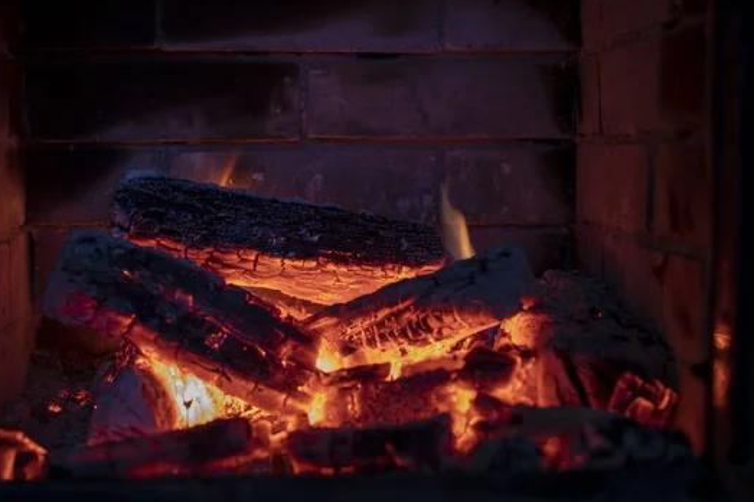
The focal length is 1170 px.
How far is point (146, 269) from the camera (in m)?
0.810
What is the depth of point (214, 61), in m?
0.957
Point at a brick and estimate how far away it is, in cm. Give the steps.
Pixel: (296, 12)
Opposite edges: (163, 9), (434, 15)
Size in pixels = √((434 - 163)² + (15 - 9)²) = 271 px
Physical size ≈ 22.0 cm
Depth = focal length · physical size / size in pixels = 1170 · 22.0 / 271 = 95.0 cm
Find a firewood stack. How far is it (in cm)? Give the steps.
Pixel: (342, 358)
Opposite edges: (48, 318), (671, 370)
Size in pixels = √((671 - 48)² + (370 - 318)²) = 625 px
Physical size ≈ 43.0 cm
Depth = focal length · physical size / size in pixels = 1170 · 43.0 / 625 = 80.5 cm
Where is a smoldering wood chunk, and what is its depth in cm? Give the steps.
Pixel: (276, 238)
Opposite edges: (114, 207), (437, 267)
Size in pixels = √((437 - 114)² + (267 - 207)²) = 329 px
Physical size ≈ 24.7 cm
Depth = focal length · physical size / size in pixels = 1170 · 24.7 / 329 = 87.8 cm
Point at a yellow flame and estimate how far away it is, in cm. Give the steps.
Pixel: (454, 230)
Opposite edges: (441, 185), (463, 258)
Size in pixels = √((463 - 441)² + (258 - 185)²) = 76 px
Physical size ≈ 6.4 cm
Depth = focal length · physical size / size in pixels = 1170 · 6.4 / 76 = 98.5 cm
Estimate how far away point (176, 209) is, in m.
0.879
